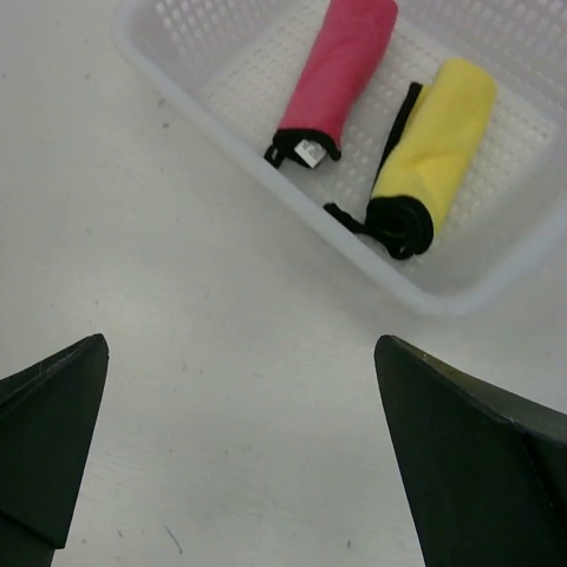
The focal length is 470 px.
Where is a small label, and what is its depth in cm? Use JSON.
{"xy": [310, 150], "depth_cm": 37.0}
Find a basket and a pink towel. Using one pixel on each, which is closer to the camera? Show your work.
Basket: pixel (226, 59), depth ≈ 44.2 cm
Pink towel: pixel (351, 41), depth ≈ 37.5 cm
Depths: 37.5 < 44.2
Closer to the camera: pink towel
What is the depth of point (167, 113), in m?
0.449
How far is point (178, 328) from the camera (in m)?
0.401
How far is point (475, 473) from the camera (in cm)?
8.6
